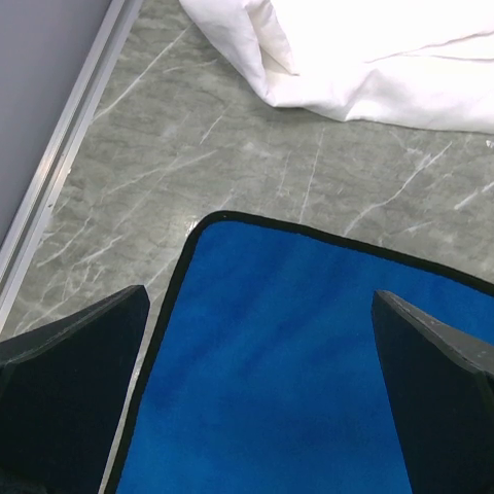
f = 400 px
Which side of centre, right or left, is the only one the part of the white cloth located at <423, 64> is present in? right
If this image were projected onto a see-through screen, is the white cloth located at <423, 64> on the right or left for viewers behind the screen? left
